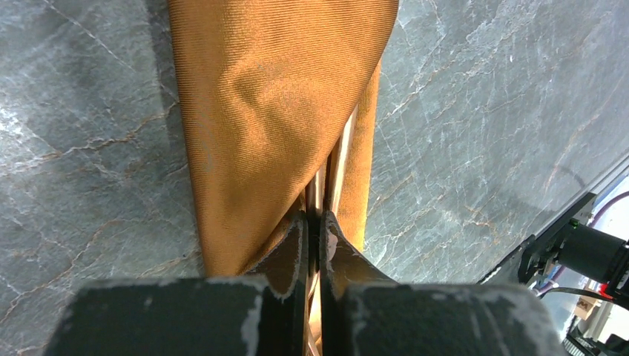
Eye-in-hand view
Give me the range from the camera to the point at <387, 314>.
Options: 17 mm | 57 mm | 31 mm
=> 31 mm
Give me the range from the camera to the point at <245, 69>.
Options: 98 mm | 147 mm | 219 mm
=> 98 mm
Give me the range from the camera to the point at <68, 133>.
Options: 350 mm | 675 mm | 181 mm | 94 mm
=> 94 mm
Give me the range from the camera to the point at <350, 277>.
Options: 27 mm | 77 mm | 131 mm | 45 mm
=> 77 mm
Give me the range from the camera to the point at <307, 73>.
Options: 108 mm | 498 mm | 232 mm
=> 108 mm
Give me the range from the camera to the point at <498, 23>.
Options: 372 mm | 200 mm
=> 200 mm
